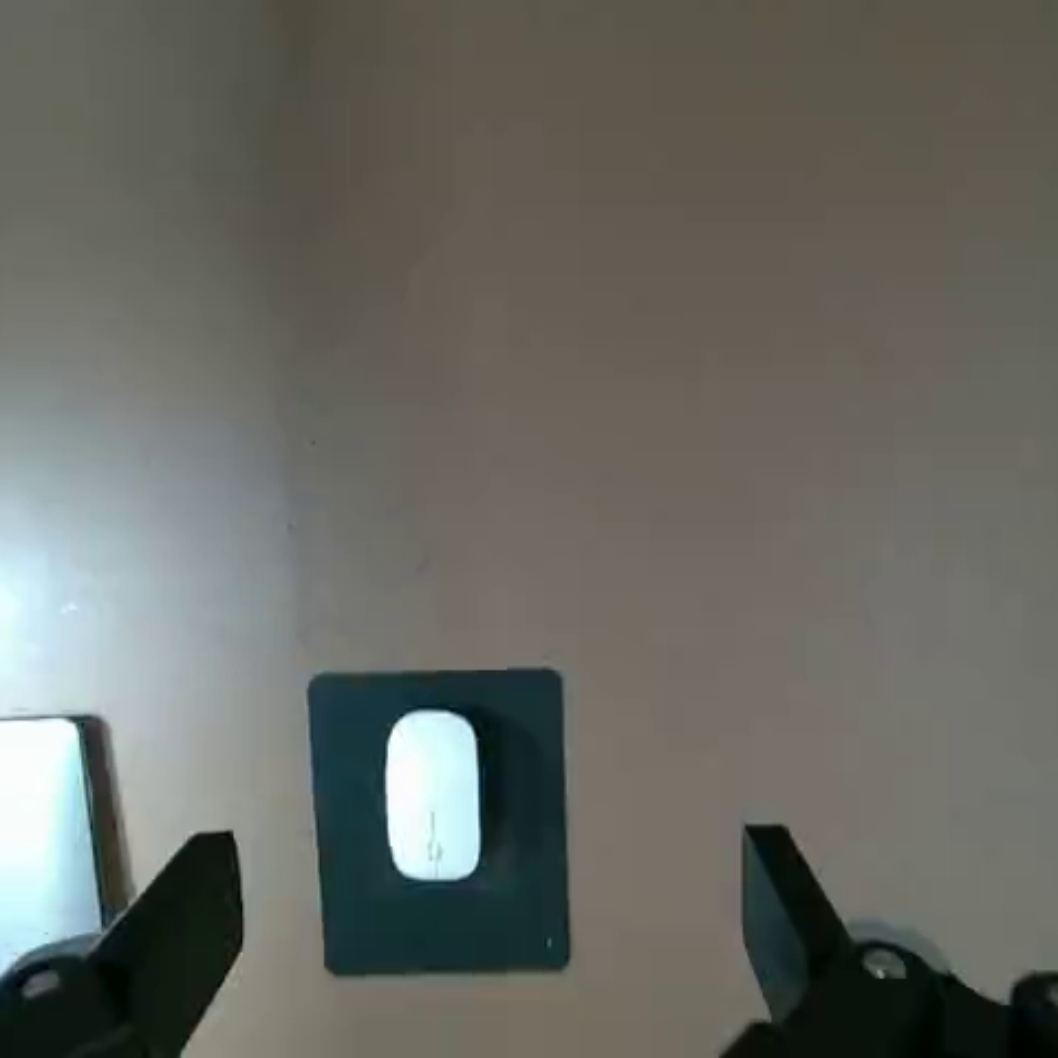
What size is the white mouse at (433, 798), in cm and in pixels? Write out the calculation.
Actual size: about 10.7 cm
Edges: (433, 710), (433, 880)
Size in pixels = 880 - 710 = 170 px
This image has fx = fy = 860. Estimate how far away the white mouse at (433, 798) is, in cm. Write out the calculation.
Depth = focal length * actual size / size in pixels = 860 * 10.7 / 170 = 54.1 cm
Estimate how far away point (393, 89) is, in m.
0.50
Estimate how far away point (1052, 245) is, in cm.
51.0
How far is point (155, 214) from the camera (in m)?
0.51
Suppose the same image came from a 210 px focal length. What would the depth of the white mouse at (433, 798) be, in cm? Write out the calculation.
Depth = focal length * actual size / size in pixels = 210 * 10.7 / 170 = 13.2 cm
